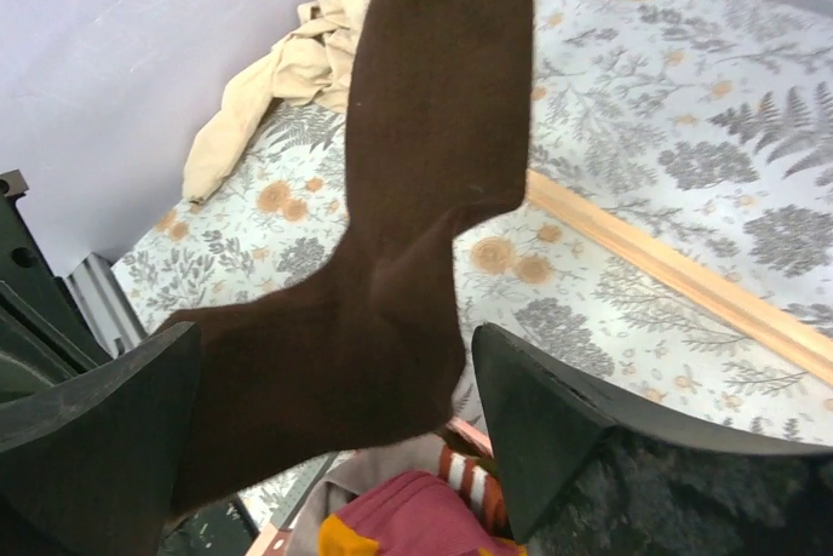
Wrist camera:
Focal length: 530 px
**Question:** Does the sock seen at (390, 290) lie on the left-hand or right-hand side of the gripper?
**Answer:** Right.

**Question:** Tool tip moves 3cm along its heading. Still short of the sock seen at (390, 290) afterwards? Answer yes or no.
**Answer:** No.

